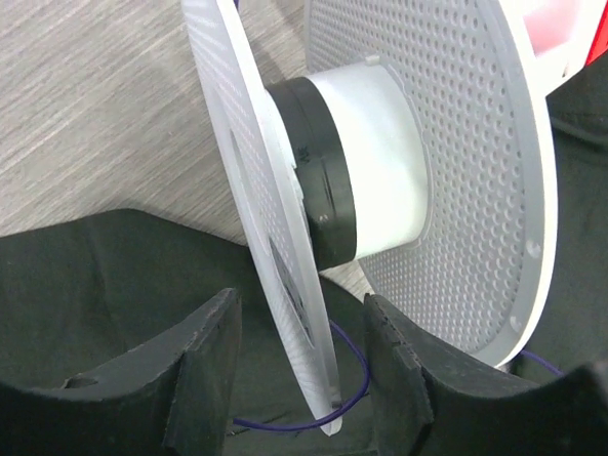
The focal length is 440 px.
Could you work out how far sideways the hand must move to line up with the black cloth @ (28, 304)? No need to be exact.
16 centimeters left.

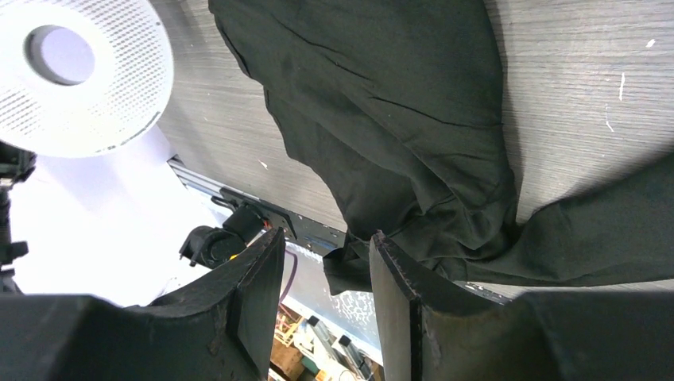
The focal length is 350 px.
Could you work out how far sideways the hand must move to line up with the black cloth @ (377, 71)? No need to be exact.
4 centimeters right.

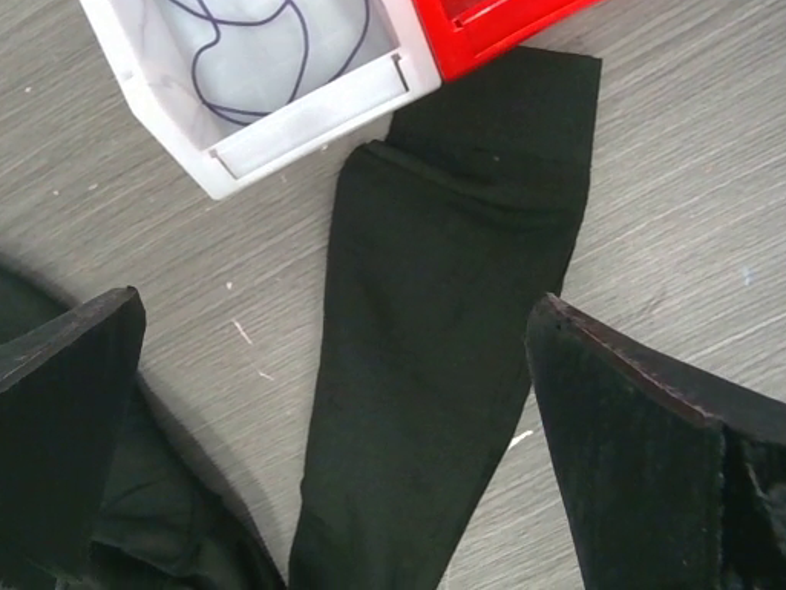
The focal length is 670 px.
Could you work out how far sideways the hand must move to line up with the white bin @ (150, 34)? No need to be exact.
9 centimeters left.

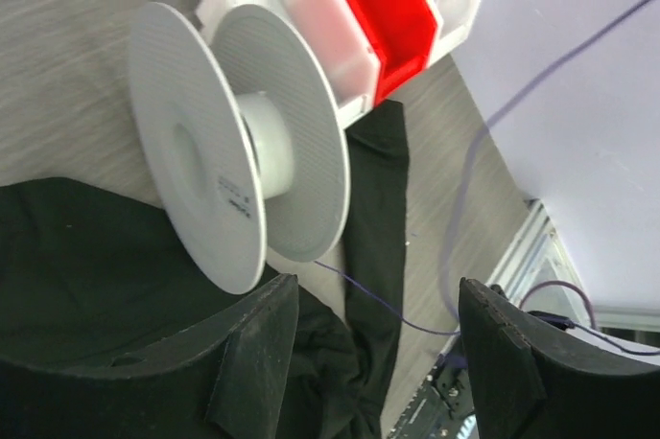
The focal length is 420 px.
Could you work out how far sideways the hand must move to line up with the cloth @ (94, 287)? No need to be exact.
22 centimeters left.

